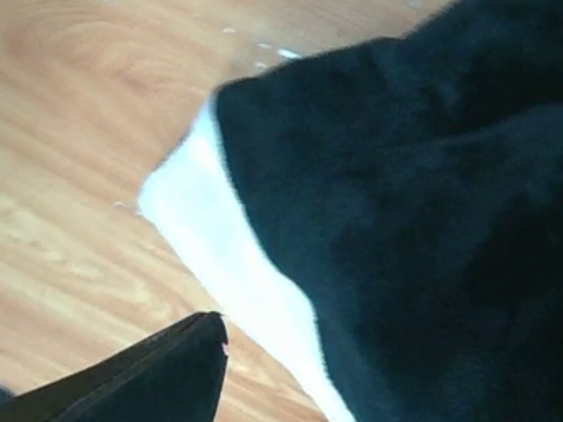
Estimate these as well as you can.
pixel x=544, y=333 z distance from camera (m):
0.147
depth at pixel x=80, y=251 (m):
0.345
pixel x=84, y=302 depth estimate (m):
0.351
farther of pixel x=157, y=225 and pixel x=555, y=167:
pixel x=157, y=225
camera depth of pixel x=353, y=323 (m):
0.187
